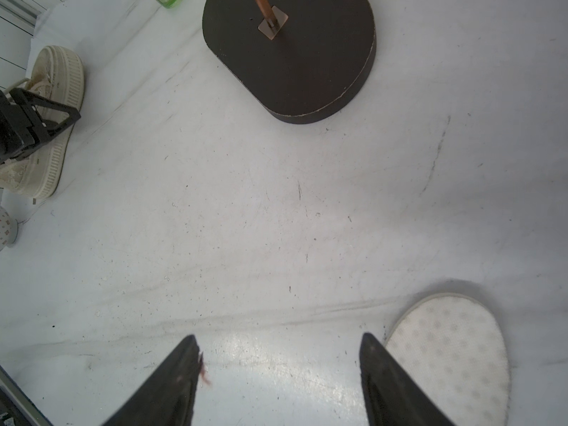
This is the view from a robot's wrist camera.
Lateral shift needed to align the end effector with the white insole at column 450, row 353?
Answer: Just about 0.122 metres to the right.
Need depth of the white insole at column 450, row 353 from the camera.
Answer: Depth: 0.168 metres.
